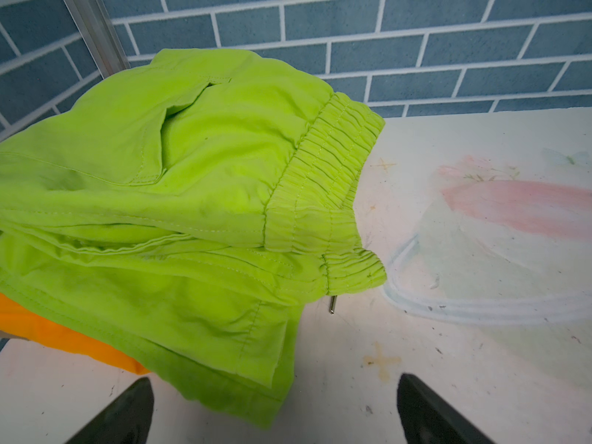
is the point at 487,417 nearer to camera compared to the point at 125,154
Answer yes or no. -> yes
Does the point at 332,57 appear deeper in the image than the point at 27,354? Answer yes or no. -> yes
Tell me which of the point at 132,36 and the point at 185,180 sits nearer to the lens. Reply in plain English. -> Looks like the point at 185,180.
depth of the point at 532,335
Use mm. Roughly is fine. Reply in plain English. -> I'd say 178 mm.
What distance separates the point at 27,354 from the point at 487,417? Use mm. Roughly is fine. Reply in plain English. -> ~314 mm
